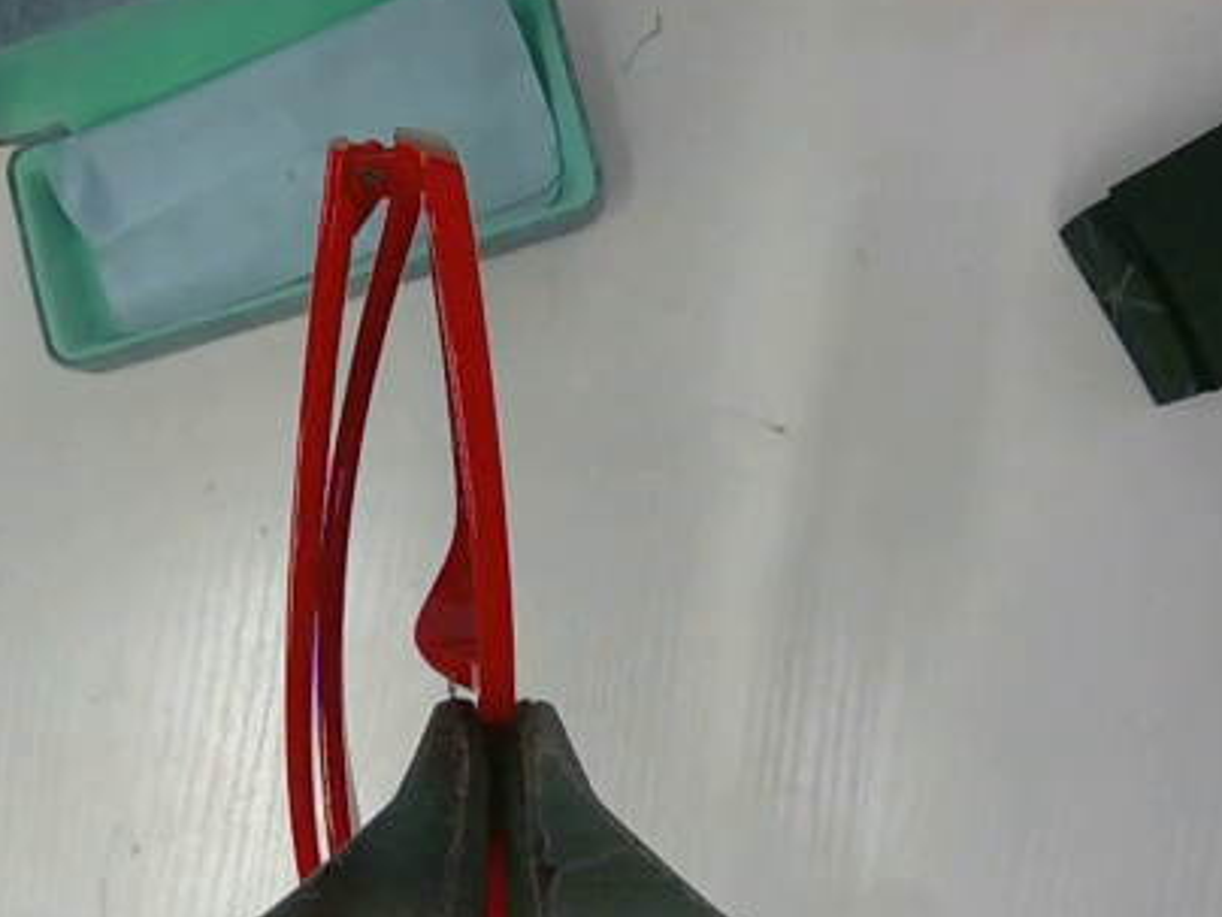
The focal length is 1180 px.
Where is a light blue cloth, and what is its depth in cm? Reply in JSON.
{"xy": [192, 195], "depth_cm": 33.5}
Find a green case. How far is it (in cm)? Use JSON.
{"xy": [143, 10], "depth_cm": 26.4}
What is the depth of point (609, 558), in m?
0.321
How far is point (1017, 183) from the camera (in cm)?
30.6
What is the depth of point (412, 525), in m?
0.329
